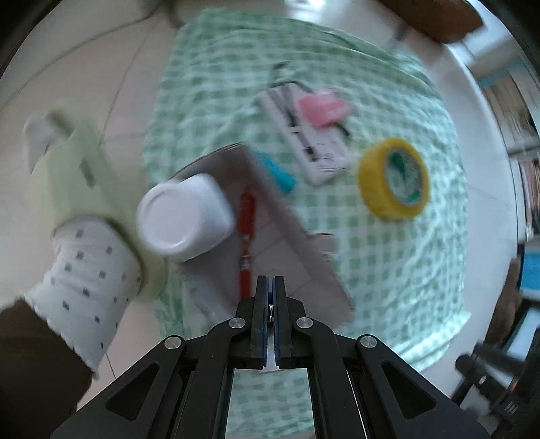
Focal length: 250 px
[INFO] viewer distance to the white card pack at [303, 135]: 9.7in
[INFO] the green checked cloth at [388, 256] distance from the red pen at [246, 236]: 8.4in
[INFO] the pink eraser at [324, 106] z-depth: 9.2in
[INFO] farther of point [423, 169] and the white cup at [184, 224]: point [423, 169]
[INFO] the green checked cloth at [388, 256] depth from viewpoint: 11.1in
